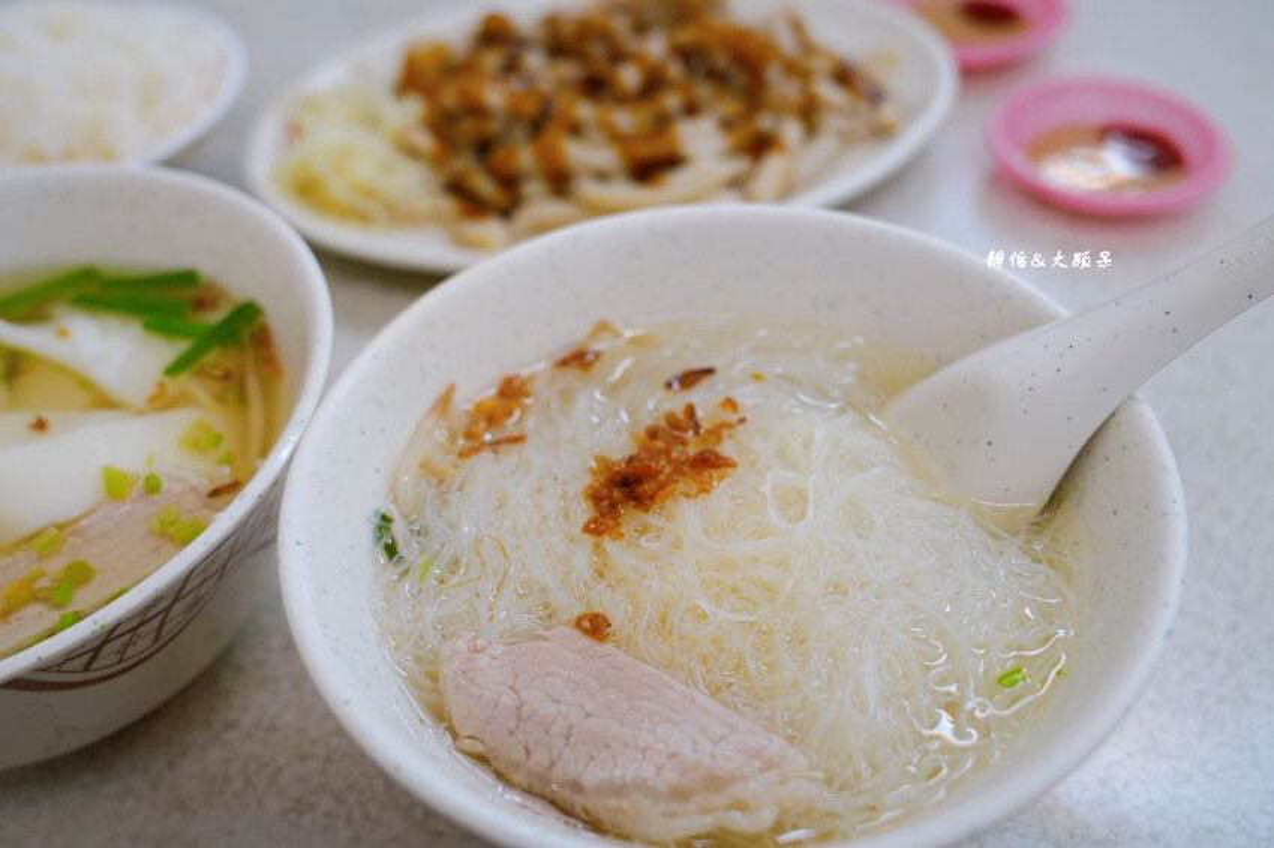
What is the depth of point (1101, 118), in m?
0.441
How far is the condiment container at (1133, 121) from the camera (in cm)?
45.2
